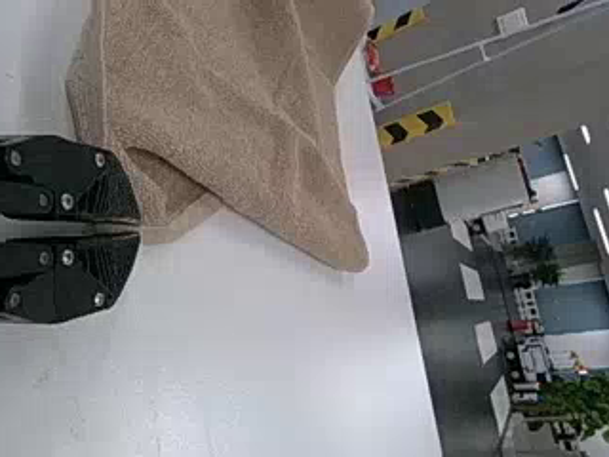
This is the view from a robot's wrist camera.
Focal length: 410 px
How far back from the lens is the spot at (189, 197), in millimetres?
~258 millimetres.
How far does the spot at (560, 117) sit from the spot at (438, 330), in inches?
~97.9 inches.
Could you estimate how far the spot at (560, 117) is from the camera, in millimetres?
~2371 millimetres.
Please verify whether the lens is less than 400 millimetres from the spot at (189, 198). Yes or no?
Yes.
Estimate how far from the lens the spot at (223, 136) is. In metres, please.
~0.285 metres.
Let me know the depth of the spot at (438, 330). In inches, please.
~166.8 inches.
